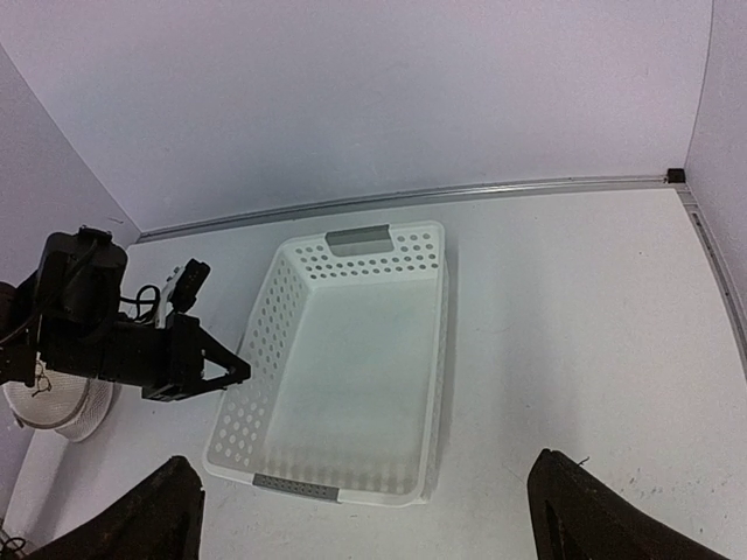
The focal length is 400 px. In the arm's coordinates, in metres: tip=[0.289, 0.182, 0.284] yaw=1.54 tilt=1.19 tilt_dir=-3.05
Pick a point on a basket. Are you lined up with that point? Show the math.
Basket: pixel (333, 419)
Where the gripper would land if it went straight down: (465, 538)
Error right in the image ≈ -0.132 m
Error up in the image ≈ 0.142 m
Image right, in the arm's axes = (cos(yaw), sin(yaw)) = (cos(1.54), sin(1.54)) = (0.031, 1.000)
Image up, in the arm's axes = (-sin(yaw), cos(yaw)) = (-1.000, 0.031)
Move = error right × image right + error up × image up = -0.132 × (0.031, 1.000) + 0.142 × (-1.000, 0.031) = (-0.146, -0.128) m
Goal = tip + move = (0.289, 0.182) + (-0.146, -0.128) = (0.143, 0.054) m
Length of the move = √((-0.146)² + (-0.128)²) = 0.194 m
Lined up (within 0.02 m)? 0.194 ≥ 0.02, so no
